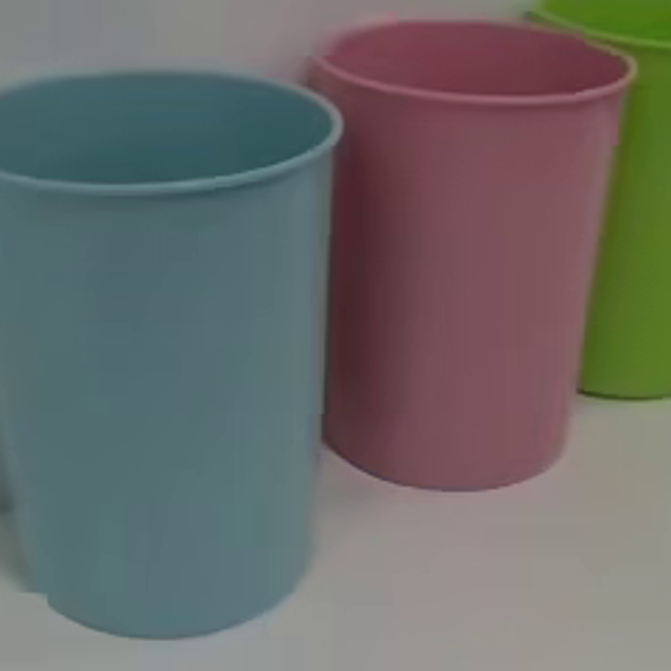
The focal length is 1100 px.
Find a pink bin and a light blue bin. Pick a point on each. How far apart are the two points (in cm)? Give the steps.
Pink bin: pixel (471, 199), depth ≈ 52.2 cm
Light blue bin: pixel (149, 306), depth ≈ 41.7 cm
Offset in the image plane ≈ 14.6 cm
Depth offset = 52.2 - 41.7 = 10.5 cm
Straight-line distance = √(offset in the image plane² + depth offset²) = √(14.6² + 10.5²) = 18.0 cm
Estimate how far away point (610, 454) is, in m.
0.651
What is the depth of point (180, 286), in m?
0.415
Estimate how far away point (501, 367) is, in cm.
57.8
